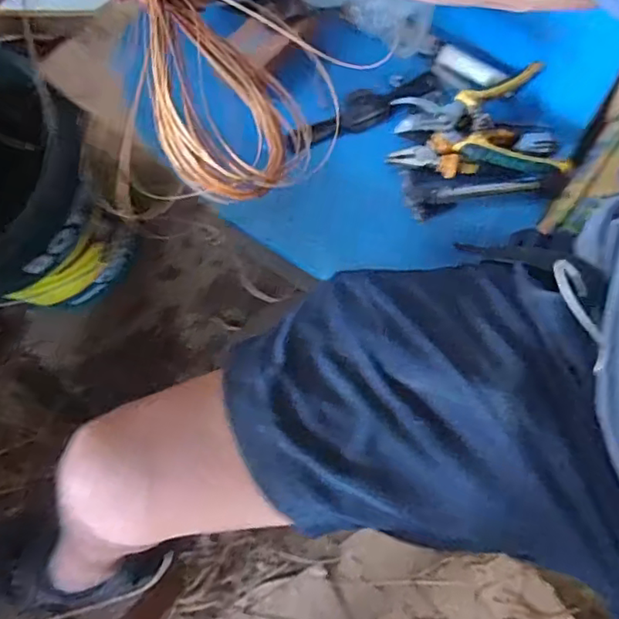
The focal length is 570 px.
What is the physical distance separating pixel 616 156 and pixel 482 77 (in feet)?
0.61

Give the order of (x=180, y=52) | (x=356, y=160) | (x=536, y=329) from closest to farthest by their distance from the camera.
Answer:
(x=536, y=329), (x=180, y=52), (x=356, y=160)

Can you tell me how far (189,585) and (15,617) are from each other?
23.2cm

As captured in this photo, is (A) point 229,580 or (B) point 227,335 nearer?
(A) point 229,580

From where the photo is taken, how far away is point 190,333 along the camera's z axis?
2.973 feet

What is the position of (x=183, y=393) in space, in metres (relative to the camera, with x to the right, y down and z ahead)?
(-0.090, 0.058, 0.421)

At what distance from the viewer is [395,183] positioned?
0.61 meters

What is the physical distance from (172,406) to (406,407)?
0.527 ft

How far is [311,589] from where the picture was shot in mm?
803

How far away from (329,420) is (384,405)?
0.04 m

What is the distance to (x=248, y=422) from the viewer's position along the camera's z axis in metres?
0.39

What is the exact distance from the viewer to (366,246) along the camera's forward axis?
60.2 cm

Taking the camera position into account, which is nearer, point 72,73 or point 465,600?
point 72,73

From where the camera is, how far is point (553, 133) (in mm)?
643

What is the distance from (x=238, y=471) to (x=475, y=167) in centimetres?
41.2

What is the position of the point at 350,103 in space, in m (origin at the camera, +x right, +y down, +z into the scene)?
(0.048, -0.238, 0.634)

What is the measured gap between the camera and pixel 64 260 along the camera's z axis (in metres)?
0.73

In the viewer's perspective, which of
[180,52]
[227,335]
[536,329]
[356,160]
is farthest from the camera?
[227,335]

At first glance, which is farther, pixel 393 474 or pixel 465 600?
pixel 465 600

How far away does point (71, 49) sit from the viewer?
24.36 inches

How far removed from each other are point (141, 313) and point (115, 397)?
0.427ft

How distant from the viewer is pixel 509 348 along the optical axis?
15.17 inches

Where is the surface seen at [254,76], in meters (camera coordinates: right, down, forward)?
(-0.048, -0.202, 0.476)
